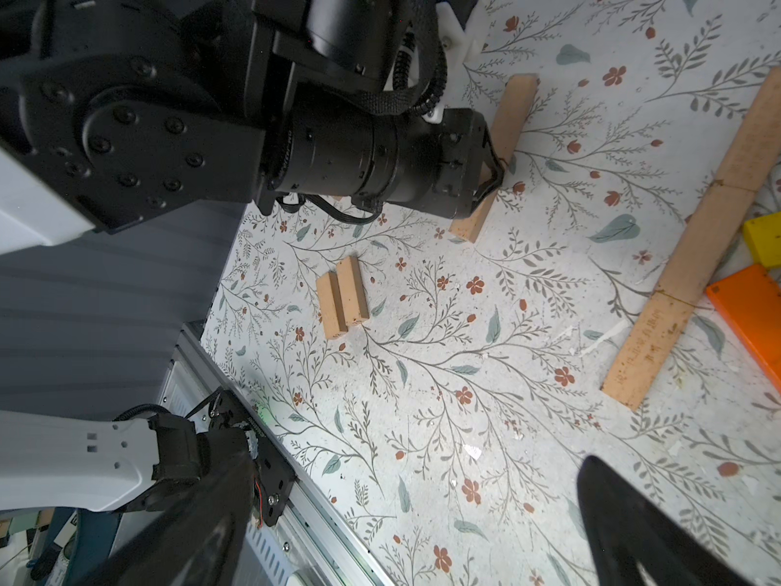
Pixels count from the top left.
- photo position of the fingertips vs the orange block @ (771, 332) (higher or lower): Lower.
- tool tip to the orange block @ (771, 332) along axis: 10 centimeters.
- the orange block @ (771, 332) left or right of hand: Right.
